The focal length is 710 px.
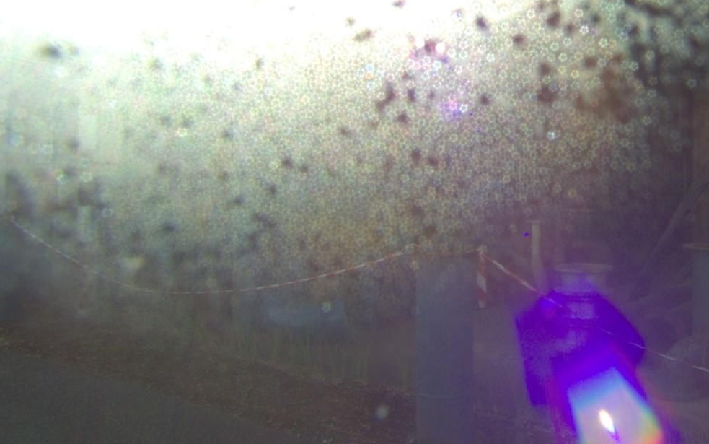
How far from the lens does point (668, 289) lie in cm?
870

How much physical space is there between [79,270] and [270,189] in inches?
106

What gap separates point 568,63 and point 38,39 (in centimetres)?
1243

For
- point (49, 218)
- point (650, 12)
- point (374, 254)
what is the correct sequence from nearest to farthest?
point (374, 254)
point (49, 218)
point (650, 12)

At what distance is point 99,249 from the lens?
25.9 ft

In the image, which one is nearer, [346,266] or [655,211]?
[346,266]

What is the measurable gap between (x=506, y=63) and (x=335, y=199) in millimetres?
8040

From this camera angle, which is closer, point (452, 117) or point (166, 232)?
point (166, 232)

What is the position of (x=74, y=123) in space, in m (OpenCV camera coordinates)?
(-4.59, -1.63, 12.90)

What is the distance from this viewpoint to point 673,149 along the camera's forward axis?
17.3 metres

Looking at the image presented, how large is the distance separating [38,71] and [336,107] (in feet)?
19.8

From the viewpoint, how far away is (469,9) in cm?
1425

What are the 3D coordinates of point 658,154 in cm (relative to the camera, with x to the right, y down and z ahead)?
(801, -166, 1759)

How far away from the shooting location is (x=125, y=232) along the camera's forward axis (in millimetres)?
9031

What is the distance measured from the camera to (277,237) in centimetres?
739

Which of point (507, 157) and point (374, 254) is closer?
point (374, 254)

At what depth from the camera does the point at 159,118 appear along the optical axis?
1188 cm

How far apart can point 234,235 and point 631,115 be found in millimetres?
14249

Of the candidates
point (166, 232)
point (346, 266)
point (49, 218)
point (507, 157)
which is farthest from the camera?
point (507, 157)

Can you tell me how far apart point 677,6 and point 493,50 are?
17.9 feet

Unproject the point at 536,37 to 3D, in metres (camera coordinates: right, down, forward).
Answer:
(4.14, -4.05, 15.59)

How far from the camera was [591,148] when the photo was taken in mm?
18934

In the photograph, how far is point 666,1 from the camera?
11.7 metres
